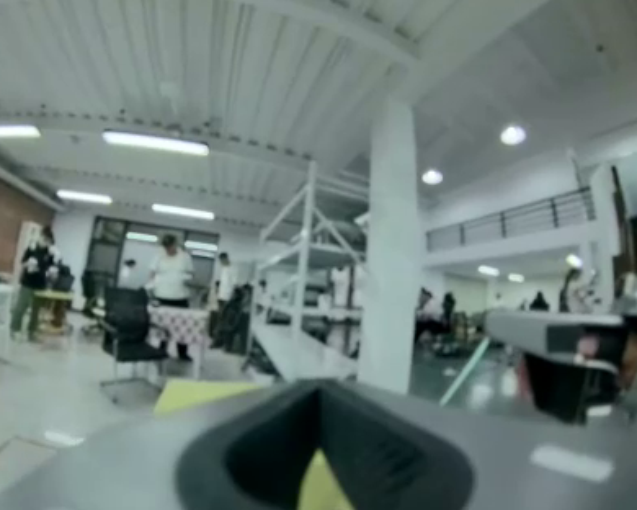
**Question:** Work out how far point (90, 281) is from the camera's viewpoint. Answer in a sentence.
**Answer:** Point (90, 281) appears at a camera distance of 319 cm.

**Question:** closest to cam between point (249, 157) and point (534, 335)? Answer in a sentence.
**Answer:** In the depth comparison of point (249, 157) and point (534, 335), the closer one is point (534, 335).

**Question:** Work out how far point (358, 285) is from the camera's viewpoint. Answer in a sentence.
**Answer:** The picture puts point (358, 285) at a depth of 763 cm.

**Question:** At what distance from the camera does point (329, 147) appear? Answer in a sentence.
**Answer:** The range from the camera to point (329, 147) is 287 cm.

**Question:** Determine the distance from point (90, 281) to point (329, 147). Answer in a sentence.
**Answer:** Point (90, 281) and point (329, 147) sit about 430 cm from each other.

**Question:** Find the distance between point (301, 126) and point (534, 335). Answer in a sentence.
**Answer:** Taking depth into account, point (301, 126) and point (534, 335) are 281 cm apart.

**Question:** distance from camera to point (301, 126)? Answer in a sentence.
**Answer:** The picture puts point (301, 126) at a depth of 251 cm.

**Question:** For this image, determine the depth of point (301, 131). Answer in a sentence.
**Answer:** From where the picture was taken, point (301, 131) is about 260 cm away.

